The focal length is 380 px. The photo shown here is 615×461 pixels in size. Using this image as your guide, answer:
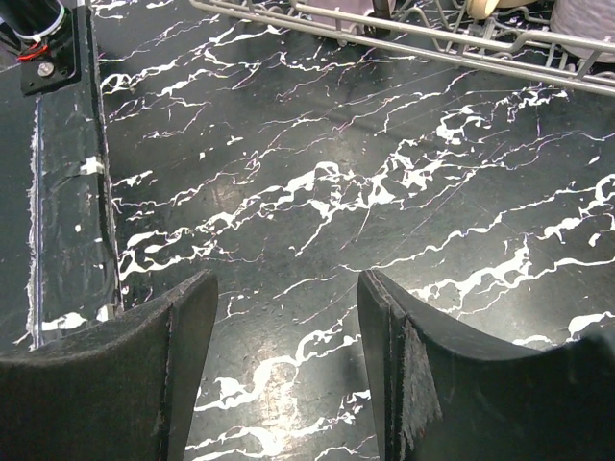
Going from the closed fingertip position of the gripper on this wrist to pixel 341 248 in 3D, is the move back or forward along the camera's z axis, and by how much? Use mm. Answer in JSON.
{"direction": "forward", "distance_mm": 161}

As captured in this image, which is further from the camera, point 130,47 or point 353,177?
point 130,47

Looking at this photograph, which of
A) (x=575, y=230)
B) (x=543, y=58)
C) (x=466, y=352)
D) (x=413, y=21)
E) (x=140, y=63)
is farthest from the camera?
(x=140, y=63)

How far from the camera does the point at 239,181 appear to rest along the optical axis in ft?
1.141

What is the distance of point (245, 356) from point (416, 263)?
0.498 feet

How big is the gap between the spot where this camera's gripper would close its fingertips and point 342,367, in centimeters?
15.7

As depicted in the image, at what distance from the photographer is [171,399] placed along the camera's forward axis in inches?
3.87

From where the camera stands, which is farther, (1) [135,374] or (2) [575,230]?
(2) [575,230]

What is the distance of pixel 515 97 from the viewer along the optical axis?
1.092 ft

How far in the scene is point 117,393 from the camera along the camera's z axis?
0.069 metres

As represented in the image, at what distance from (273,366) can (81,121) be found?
338 mm

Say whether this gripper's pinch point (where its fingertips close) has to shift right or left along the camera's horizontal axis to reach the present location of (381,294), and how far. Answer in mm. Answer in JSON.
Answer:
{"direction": "right", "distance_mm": 31}

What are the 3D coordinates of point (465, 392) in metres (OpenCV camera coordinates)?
(0.025, 0.025, 0.060)

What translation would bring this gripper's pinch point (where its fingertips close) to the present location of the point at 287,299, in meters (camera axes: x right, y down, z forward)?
(-0.008, 0.035, 0.154)

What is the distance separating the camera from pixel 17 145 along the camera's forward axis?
40.7 cm

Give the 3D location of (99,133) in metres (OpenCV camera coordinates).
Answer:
(-0.222, -0.106, 0.398)

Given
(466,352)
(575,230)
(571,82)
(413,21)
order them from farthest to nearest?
(413,21), (575,230), (571,82), (466,352)

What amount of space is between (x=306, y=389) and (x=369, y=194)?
164mm

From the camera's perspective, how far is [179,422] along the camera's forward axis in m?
0.106

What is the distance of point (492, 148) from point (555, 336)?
0.514ft

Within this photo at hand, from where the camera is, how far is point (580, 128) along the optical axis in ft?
1.028

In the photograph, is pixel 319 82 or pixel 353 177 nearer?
pixel 353 177

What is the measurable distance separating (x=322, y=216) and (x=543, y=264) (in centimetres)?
17.4

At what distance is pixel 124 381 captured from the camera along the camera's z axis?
7.2 centimetres

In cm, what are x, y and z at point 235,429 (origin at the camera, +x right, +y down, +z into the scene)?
(-5.3, 14.4, 27.6)

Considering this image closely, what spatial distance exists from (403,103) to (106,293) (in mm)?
319

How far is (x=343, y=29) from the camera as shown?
334 millimetres
